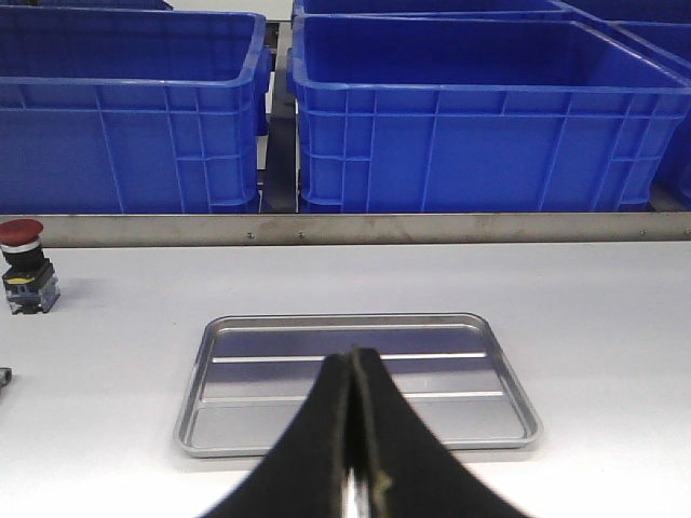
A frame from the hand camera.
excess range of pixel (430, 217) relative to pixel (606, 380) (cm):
19.4
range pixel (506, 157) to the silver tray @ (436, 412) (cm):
31.6
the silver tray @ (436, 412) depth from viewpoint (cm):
36.8
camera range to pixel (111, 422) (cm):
35.6
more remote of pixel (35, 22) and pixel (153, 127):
pixel (35, 22)
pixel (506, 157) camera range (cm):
57.5
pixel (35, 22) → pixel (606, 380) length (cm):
82.7
